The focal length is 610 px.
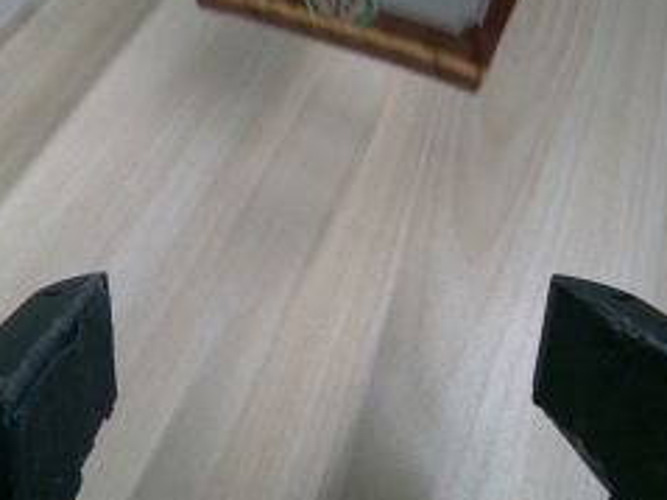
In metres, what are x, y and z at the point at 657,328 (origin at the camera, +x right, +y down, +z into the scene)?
(0.040, 0.010, 0.079)

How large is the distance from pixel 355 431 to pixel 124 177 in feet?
0.280

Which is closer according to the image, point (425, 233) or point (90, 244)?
point (90, 244)

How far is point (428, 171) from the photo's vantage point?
0.173 meters

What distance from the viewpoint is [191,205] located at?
152 millimetres

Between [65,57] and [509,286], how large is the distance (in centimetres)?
13.8

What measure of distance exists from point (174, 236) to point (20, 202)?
39mm

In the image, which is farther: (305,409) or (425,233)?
(425,233)

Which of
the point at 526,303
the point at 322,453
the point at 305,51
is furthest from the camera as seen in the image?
the point at 305,51

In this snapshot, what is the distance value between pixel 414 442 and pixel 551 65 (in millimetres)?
135

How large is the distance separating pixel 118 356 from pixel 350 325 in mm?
54

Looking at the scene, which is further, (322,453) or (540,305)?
(540,305)

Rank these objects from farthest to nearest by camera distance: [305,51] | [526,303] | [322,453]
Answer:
[305,51], [526,303], [322,453]

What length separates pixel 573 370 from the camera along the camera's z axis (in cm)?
8.8

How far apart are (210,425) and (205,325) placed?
0.023 meters

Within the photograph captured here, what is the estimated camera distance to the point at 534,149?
0.605 ft

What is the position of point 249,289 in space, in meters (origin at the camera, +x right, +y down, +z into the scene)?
(-0.020, 0.009, 0.144)

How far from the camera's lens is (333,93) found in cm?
18.2

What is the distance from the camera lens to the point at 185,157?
160 millimetres

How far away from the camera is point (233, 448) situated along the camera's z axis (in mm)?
124

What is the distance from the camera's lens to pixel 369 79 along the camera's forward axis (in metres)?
0.187

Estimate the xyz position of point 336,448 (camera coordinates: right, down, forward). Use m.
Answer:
(0.000, 0.042, 0.128)

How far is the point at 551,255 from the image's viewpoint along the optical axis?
16.5cm
